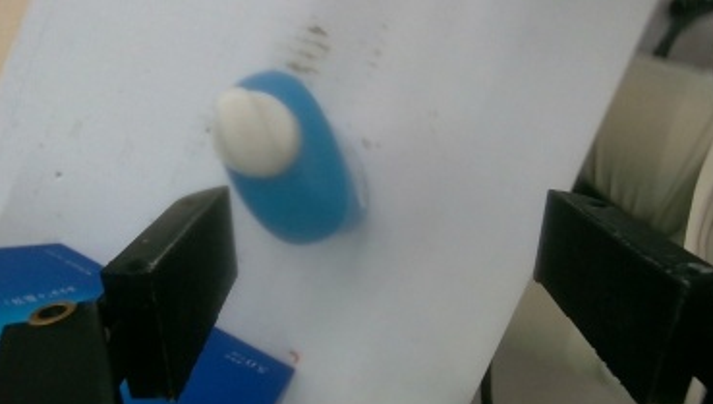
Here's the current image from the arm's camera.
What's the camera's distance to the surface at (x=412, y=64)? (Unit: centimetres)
34.3 cm
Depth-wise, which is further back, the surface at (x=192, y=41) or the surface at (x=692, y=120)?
The surface at (x=692, y=120)
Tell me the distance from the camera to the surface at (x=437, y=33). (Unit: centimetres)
34.1 cm
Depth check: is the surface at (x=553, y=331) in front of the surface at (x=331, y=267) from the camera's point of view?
No
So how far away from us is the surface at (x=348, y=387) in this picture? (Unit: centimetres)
34.7 cm
